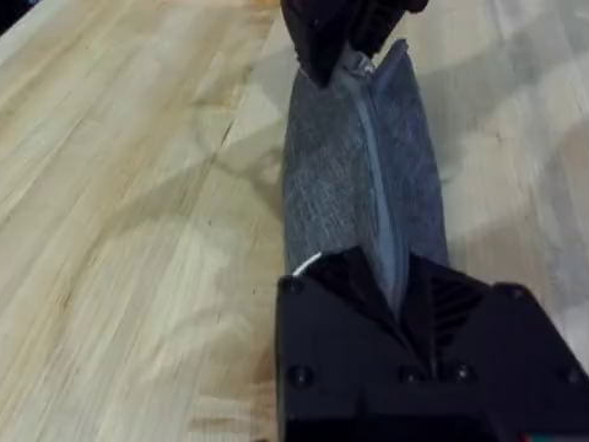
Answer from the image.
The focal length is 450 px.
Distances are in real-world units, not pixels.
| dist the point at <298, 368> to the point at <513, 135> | 31.2 cm |
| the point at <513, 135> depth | 35.0 cm |
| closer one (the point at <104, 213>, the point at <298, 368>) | the point at <298, 368> |
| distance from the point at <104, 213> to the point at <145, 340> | 11.2 cm |
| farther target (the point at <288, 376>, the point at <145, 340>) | the point at <145, 340> |
